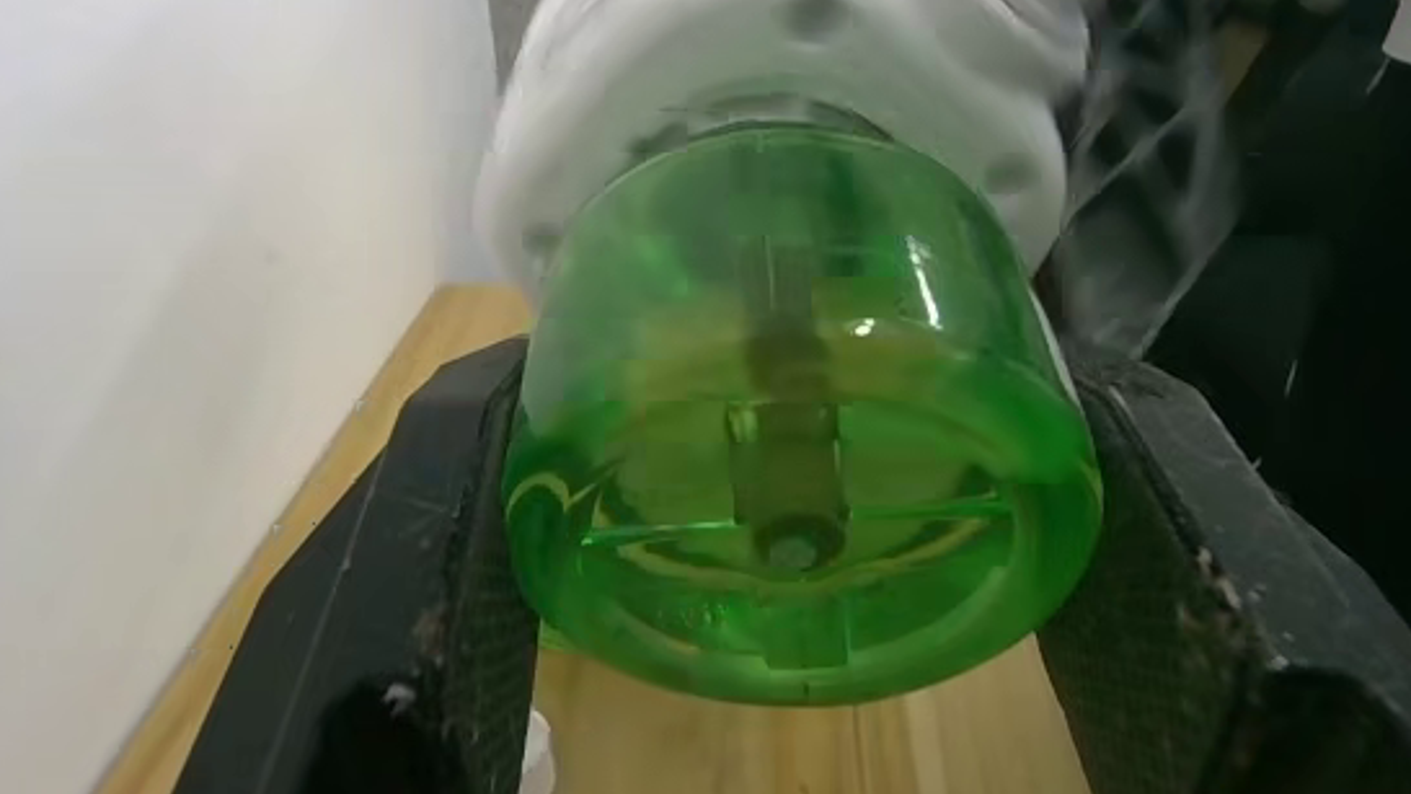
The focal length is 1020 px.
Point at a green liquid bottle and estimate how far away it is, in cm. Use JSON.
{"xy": [799, 477], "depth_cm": 7.0}
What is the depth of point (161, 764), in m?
0.29
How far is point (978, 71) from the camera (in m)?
0.09
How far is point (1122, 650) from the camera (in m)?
0.07
